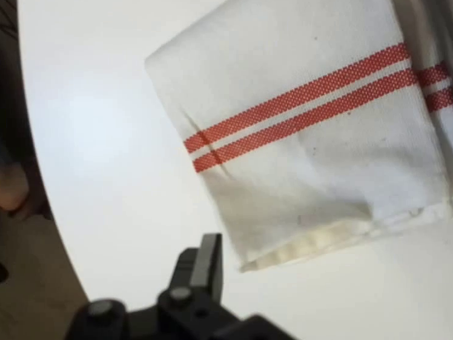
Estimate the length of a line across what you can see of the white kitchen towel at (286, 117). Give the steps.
Real size ≈ 16.0 cm
Edge pixels: (185, 146), (448, 73)
Size in the image = √((448 - 185)² + (146 - 73)²) = 273 px
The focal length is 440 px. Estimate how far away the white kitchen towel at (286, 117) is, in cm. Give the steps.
Depth = focal length · real size / size in the image = 440 · 16.0 / 273 = 25.8 cm
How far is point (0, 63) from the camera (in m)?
1.260
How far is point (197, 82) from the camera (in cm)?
26.8
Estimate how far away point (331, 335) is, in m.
0.349
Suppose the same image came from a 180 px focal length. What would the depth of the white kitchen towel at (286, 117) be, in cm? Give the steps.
Depth = focal length · real size / size in the image = 180 · 16.0 / 273 = 10.5 cm
